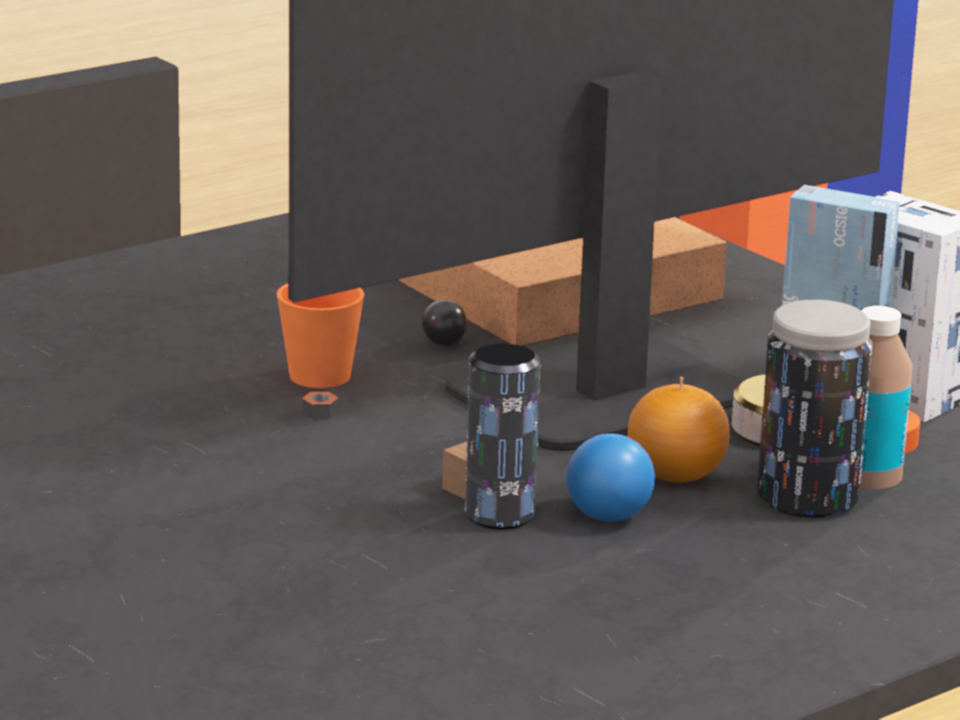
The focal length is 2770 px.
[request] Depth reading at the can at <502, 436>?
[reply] 6.8 feet
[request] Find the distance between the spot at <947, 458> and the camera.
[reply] 7.3 feet
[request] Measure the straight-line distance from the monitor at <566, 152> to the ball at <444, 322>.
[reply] 0.8 feet
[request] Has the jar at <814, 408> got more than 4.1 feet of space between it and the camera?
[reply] Yes
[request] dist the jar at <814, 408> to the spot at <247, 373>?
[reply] 1.7 feet
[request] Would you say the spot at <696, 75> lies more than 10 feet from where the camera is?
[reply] No
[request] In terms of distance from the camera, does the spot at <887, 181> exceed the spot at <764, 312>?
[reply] Yes
